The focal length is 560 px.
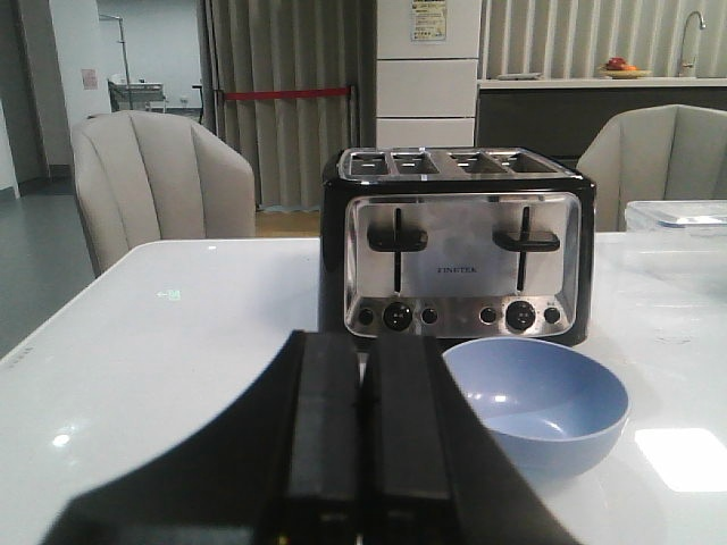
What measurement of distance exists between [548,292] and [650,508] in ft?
0.677

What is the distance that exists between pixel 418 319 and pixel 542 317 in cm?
11.6

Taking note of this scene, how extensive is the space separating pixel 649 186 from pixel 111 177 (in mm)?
1527

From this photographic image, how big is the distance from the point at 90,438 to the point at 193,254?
1.503 feet

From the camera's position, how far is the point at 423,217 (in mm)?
499

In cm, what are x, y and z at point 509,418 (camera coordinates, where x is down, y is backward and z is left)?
(13.5, -44.3, -11.5)

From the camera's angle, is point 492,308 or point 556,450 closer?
point 556,450

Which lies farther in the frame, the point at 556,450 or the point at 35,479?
the point at 35,479

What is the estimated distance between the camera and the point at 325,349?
0.110 meters

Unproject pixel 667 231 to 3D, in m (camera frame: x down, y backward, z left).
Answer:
(-0.021, -0.728, -0.393)

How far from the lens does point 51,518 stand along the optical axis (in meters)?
0.352

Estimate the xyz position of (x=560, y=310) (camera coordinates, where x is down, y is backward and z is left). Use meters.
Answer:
(0.060, -0.526, -0.184)

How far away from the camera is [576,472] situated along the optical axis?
35.3 centimetres

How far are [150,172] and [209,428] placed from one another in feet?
5.218

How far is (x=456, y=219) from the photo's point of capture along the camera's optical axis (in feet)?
1.641

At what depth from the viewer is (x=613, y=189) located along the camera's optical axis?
1.694 metres

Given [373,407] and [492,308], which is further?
[492,308]

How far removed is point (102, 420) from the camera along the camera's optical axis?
1.491 ft

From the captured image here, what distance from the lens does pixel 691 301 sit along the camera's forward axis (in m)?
0.678

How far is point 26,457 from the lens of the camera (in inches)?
16.21

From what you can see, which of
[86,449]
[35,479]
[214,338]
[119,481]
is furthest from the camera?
[214,338]

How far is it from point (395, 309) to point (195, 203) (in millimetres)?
1245

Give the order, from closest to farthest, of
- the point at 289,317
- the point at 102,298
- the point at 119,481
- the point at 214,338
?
1. the point at 119,481
2. the point at 214,338
3. the point at 289,317
4. the point at 102,298
